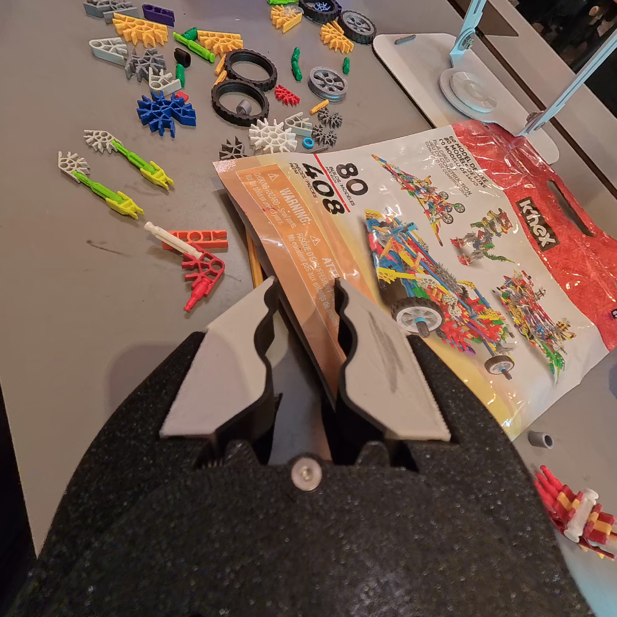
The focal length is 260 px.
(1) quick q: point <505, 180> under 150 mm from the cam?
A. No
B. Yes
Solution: A.
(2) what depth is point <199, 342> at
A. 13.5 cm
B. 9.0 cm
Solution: B.
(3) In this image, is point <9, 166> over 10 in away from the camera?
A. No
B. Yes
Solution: A.
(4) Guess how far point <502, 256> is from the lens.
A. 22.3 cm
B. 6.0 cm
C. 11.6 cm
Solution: A.
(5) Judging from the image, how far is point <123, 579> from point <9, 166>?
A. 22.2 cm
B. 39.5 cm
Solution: A.
